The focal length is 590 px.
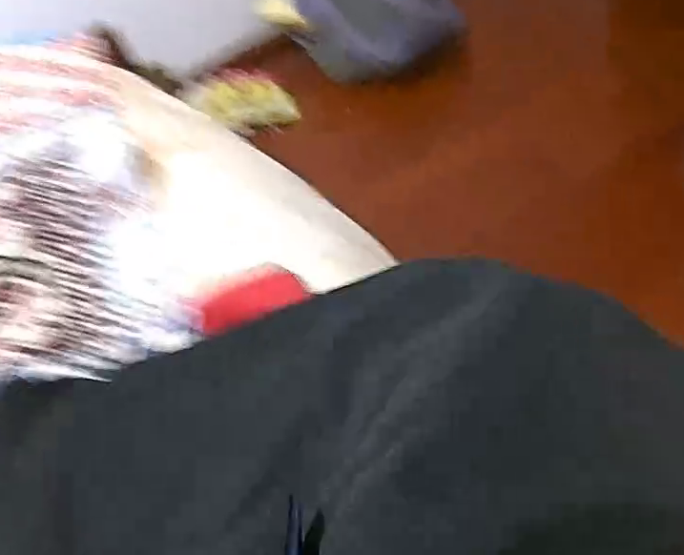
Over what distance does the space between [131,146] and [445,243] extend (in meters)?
0.600

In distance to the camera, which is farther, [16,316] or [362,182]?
[362,182]

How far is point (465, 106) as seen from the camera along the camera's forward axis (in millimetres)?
1096

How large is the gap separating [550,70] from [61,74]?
955 millimetres

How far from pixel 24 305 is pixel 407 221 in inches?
26.88

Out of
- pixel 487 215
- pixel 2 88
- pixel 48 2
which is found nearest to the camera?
pixel 2 88

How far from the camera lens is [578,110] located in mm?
1033

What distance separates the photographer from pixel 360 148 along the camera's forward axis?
1093mm

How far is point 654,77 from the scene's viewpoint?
105.3cm

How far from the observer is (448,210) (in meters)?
0.950

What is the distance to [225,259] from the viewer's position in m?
0.360

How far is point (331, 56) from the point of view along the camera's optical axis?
1.165 meters

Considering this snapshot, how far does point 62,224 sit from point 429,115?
85.2 centimetres

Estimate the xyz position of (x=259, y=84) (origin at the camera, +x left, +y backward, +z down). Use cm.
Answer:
(18.2, -128.1, -44.2)

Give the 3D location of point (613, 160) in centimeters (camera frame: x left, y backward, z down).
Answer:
(-47.0, -93.8, -21.6)

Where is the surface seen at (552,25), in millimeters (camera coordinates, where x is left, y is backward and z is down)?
(-489, -1230, -603)

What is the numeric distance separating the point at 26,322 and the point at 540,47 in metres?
1.177

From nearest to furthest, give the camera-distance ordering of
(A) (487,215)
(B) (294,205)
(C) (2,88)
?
1. (B) (294,205)
2. (C) (2,88)
3. (A) (487,215)

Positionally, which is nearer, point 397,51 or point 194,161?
point 194,161

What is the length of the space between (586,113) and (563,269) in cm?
38.2

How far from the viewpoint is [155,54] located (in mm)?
1299

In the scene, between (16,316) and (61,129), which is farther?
(61,129)

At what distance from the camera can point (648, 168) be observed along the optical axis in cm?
91.2
